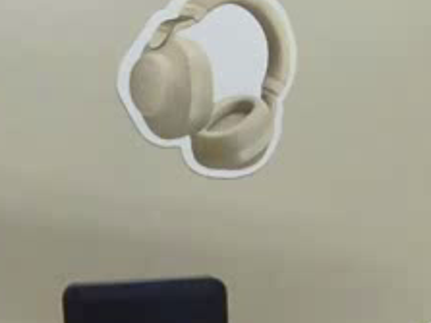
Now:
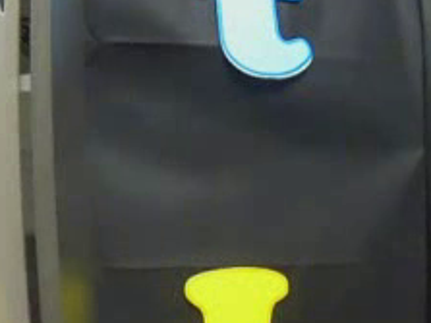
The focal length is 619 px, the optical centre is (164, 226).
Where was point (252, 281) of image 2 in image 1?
out of view
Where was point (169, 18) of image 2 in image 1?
out of view
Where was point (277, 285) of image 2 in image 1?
out of view
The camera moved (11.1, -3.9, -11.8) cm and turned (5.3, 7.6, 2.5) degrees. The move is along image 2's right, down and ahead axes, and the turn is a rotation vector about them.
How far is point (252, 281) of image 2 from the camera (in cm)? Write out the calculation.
In image 1: out of view, so can't triangulate
Depth by eye ≈ 94.6 cm
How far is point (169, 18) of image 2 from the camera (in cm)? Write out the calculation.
In image 1: out of view, so can't triangulate
Depth by eye ≈ 94.8 cm
